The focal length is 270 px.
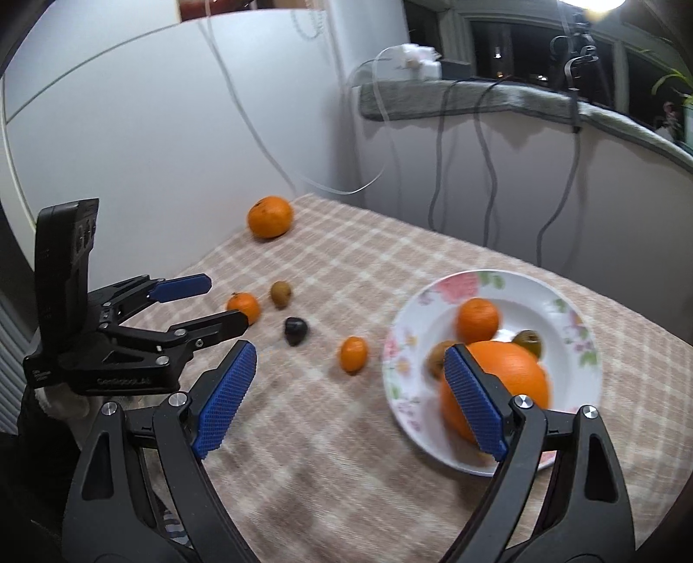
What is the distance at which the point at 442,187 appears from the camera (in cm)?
47.7

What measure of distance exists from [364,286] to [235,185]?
0.946 feet

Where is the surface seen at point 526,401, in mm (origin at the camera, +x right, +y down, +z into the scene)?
(60, 43, 67)

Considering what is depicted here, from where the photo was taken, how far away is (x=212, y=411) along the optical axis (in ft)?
0.226

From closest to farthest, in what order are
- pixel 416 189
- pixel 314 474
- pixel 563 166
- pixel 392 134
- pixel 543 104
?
1. pixel 314 474
2. pixel 543 104
3. pixel 563 166
4. pixel 392 134
5. pixel 416 189

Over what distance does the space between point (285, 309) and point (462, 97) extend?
410 millimetres

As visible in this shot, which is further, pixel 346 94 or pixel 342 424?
pixel 346 94

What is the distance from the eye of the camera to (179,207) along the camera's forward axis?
339mm

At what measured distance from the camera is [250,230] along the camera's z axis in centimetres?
38.9

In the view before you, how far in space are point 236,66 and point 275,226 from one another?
283 millimetres

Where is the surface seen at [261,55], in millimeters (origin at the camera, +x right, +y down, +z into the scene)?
(-148, -370, 322)

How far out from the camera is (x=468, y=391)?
0.087m

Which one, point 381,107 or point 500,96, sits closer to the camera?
point 500,96

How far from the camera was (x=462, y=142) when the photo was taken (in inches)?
15.39

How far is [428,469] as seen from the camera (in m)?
0.134

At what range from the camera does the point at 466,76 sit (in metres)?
0.347

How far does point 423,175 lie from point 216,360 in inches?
18.59

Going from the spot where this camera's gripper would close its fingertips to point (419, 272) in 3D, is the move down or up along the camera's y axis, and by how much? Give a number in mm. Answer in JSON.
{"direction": "up", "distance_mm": 38}

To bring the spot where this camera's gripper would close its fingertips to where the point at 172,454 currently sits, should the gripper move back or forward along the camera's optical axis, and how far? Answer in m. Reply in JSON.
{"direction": "back", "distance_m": 0.083}

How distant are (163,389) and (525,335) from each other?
23.3 centimetres

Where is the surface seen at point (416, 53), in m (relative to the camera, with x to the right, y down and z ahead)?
(0.118, -0.382, 0.334)

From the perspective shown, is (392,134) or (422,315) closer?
(422,315)

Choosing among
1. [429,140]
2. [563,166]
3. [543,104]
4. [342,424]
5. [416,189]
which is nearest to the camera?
[342,424]

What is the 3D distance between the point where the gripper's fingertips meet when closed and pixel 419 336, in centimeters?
8.8

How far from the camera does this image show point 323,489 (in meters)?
0.134

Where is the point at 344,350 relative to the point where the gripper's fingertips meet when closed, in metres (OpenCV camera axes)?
(-0.004, 0.025, 0.076)

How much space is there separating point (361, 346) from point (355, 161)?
497 millimetres
